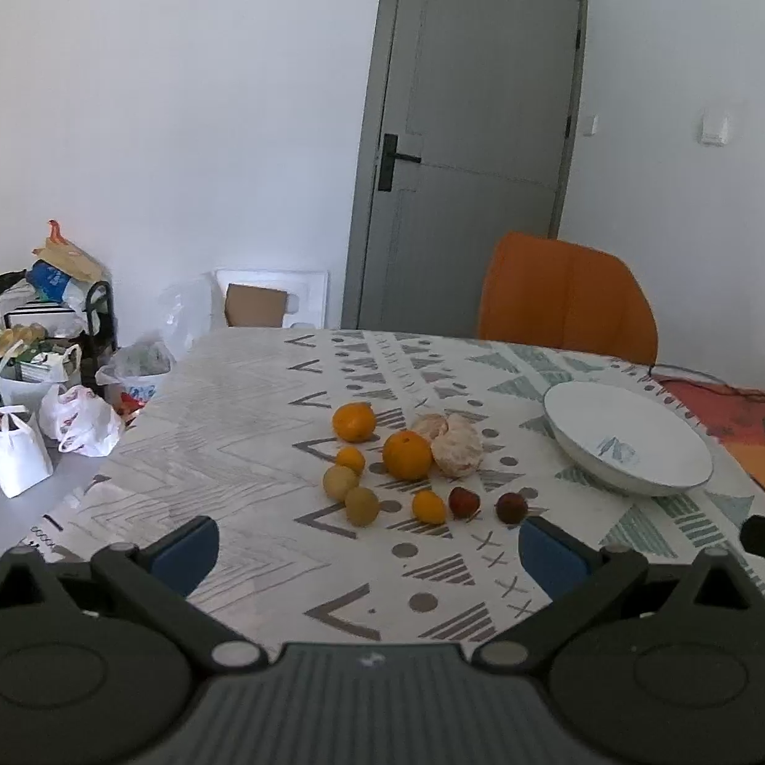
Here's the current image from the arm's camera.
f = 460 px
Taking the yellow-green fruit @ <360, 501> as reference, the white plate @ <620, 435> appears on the right side in the photo.
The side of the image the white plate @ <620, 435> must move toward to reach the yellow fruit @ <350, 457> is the left.
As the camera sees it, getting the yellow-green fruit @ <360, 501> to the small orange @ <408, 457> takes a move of 0.037 m to the right, 0.028 m up and 0.041 m forward.
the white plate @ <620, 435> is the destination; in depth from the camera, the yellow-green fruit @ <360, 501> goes farther
